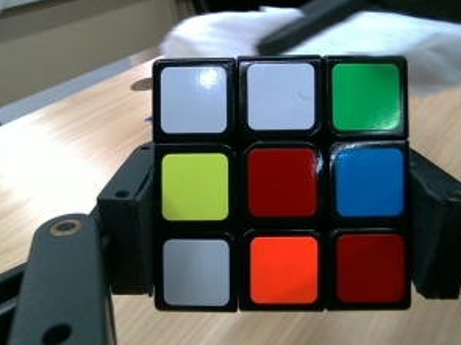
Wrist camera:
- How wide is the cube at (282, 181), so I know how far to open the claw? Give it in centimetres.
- 6.2 centimetres.
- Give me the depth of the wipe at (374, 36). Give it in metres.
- 0.113 metres.
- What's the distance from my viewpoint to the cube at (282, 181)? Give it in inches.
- 3.2 inches.
